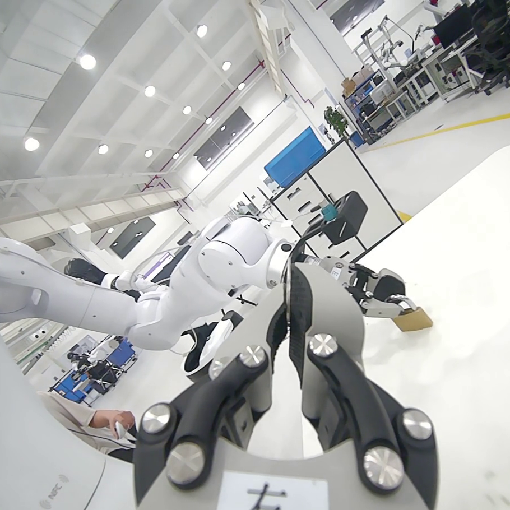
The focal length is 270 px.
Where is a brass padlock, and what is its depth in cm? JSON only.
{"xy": [416, 319], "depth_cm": 34.4}
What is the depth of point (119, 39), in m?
2.893
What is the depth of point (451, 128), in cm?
314.6
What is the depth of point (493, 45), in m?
2.863
